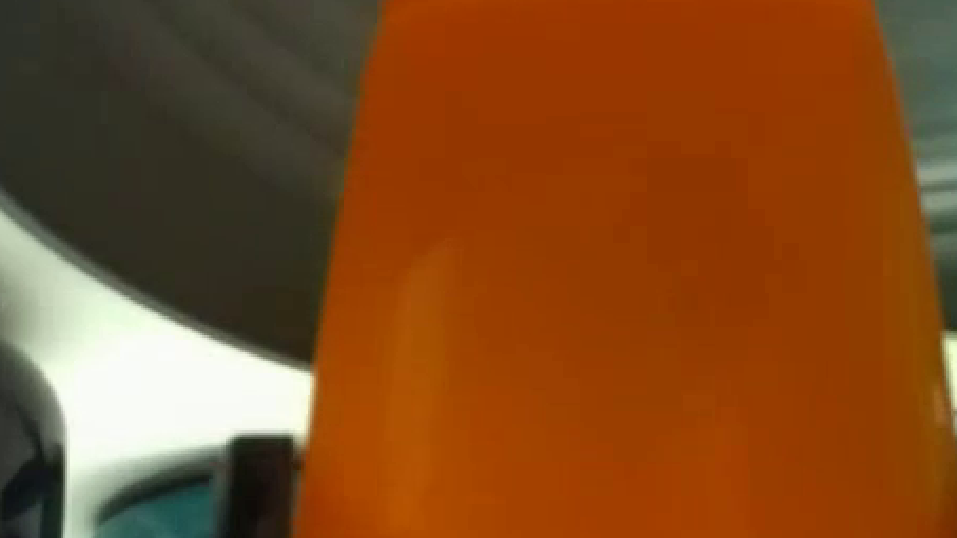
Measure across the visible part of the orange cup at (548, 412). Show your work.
True size ≈ 5.9 cm
Edge pixels: (311, 424), (947, 393)
Size in pixels = √((947 - 311)² + (424 - 393)²) = 637 px
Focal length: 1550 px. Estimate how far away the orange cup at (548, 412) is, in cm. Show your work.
Distance from the camera = focal length · true size / size in pixels = 1550 · 5.9 / 637 = 14.4 cm
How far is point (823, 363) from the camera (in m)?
0.136
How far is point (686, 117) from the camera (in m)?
0.141
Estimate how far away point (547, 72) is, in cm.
14.4
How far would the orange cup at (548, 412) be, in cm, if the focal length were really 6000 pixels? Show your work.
Distance from the camera = focal length · true size / size in pixels = 6000 · 5.9 / 637 = 55.6 cm
